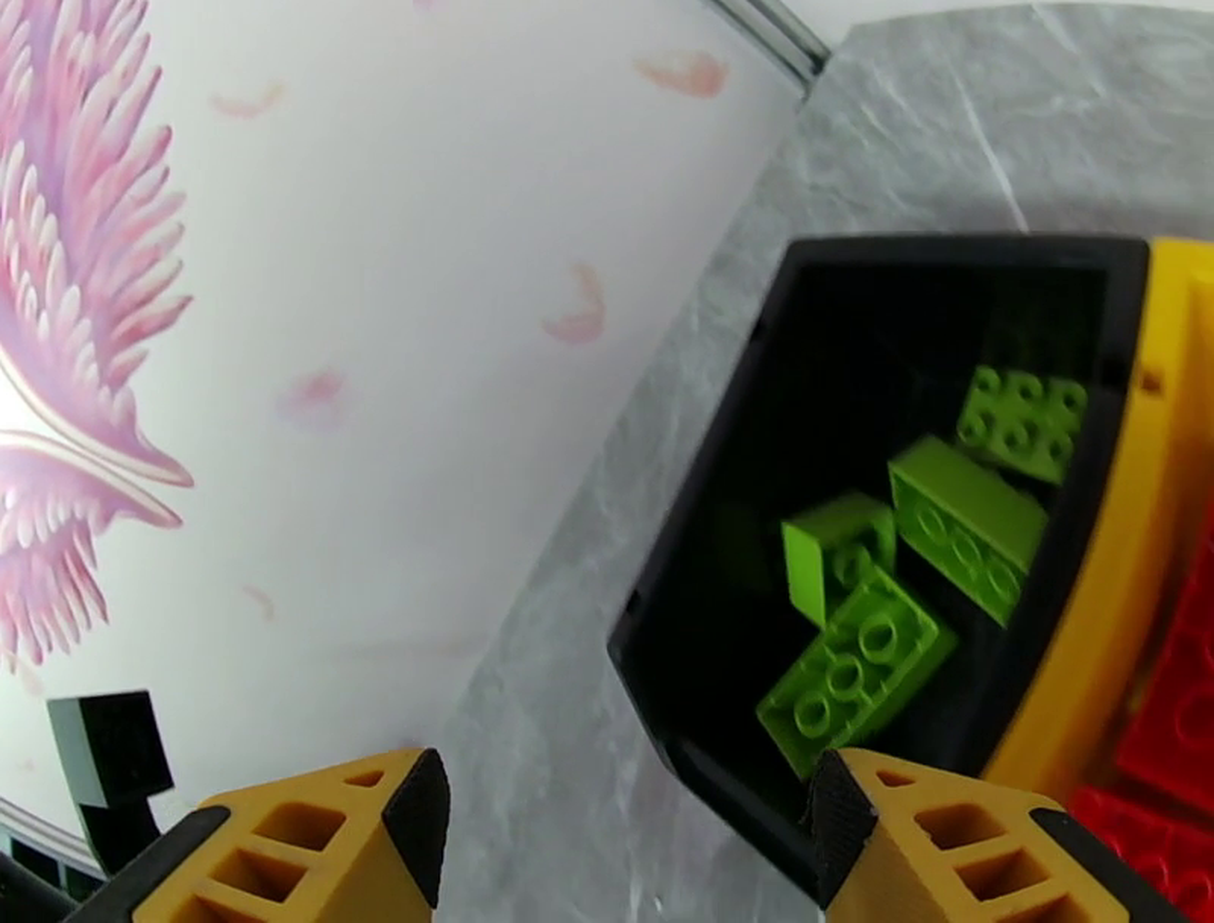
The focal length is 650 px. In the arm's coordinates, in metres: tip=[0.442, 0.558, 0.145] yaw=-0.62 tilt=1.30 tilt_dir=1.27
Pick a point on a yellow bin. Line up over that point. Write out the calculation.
Yellow bin: at (1131, 501)
Where the gripper would land: (943, 798)
Error right in the image ~ 0.081 m
Error up in the image ~ 0.030 m
Image right, in the arm's axes = (cos(yaw), sin(yaw)) = (cos(-0.62), sin(-0.62)) = (0.814, -0.581)
Image up, in the arm's axes = (-sin(yaw), cos(yaw)) = (0.581, 0.814)
Move = error right * image right + error up * image up = 0.081 * (0.814, -0.581) + 0.030 * (0.581, 0.814) = (0.083, -0.023) m
Target = tip + move = (0.442, 0.558) + (0.083, -0.023) = (0.525, 0.535) m
Distance to move = sqrt(0.083**2 + (-0.023)**2) = 0.086 m
Lined up already (within 0.02 m)? 0.086 >= 0.02, so no
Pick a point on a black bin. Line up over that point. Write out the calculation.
Black bin: at (706, 456)
Where the gripper would land: (943, 798)
Error right in the image ~ -0.017 m
Error up in the image ~ 0.102 m
Image right, in the arm's axes = (cos(yaw), sin(yaw)) = (cos(-0.62), sin(-0.62)) = (0.814, -0.581)
Image up, in the arm's axes = (-sin(yaw), cos(yaw)) = (0.581, 0.814)
Move = error right * image right + error up * image up = -0.017 * (0.814, -0.581) + 0.102 * (0.581, 0.814) = (0.045, 0.093) m
Target = tip + move = (0.442, 0.558) + (0.045, 0.093) = (0.487, 0.651) m
Distance to move = sqrt(0.045**2 + 0.093**2) = 0.103 m
Lined up already (within 0.02 m)? 0.103 >= 0.02, so no
